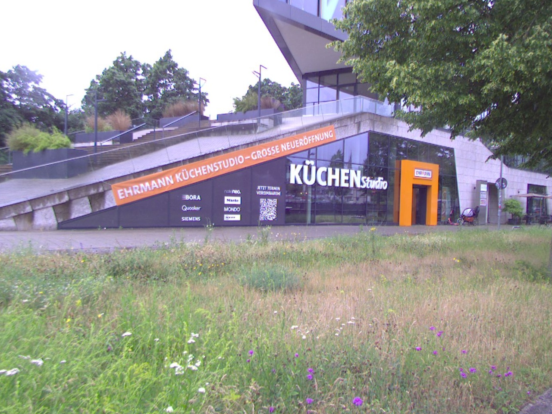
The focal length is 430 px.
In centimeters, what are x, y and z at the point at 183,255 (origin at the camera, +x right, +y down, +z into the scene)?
(-179, 90, 827)

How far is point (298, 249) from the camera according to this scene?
9.44 m

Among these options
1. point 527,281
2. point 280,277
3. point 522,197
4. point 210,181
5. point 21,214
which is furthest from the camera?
point 522,197

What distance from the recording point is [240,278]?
20.7ft

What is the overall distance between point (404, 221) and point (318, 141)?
8373 mm

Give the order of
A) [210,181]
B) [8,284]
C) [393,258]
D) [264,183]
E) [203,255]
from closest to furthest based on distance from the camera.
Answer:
[8,284] < [203,255] < [393,258] < [210,181] < [264,183]

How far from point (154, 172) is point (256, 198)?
5010 millimetres

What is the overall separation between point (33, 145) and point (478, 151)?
3045 cm

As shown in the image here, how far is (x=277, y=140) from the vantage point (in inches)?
815

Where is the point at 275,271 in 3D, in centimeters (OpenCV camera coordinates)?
(0, 95, 659)

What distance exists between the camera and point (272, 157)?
20.6 meters

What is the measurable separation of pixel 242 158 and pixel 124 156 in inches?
219

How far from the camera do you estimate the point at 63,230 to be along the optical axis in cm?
1510

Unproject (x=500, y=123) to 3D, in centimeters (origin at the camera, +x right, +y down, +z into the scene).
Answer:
(424, -152, 804)

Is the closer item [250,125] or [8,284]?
[8,284]

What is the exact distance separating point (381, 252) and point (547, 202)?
1787 inches

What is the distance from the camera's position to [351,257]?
363 inches

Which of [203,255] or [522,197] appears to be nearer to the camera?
[203,255]

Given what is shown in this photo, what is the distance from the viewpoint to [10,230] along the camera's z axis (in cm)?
1435

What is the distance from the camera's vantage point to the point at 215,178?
18.9m

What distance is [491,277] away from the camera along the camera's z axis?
7.48m

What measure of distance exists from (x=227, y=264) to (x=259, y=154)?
13.0 metres

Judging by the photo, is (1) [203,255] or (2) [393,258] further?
(2) [393,258]
